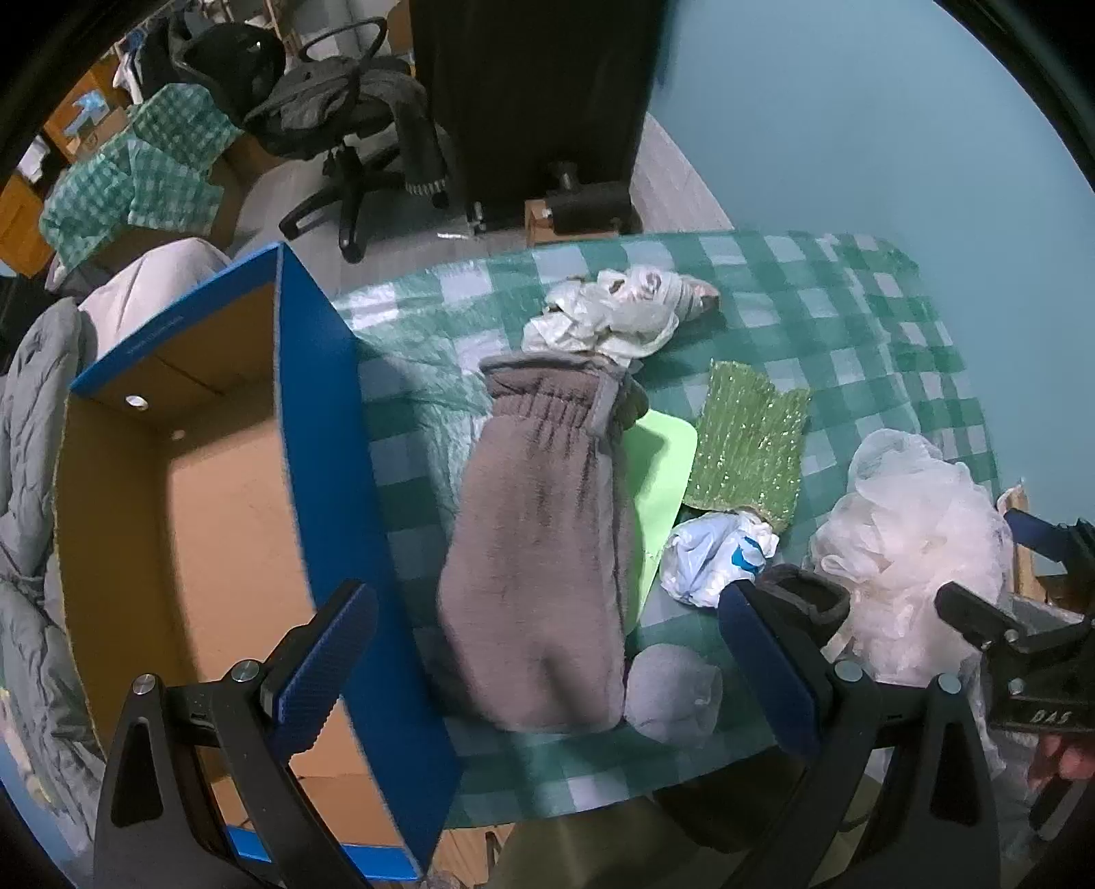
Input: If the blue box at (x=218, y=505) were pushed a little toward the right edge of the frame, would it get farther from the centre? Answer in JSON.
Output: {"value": "no"}
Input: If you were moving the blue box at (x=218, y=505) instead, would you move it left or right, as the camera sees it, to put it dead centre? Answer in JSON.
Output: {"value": "right"}
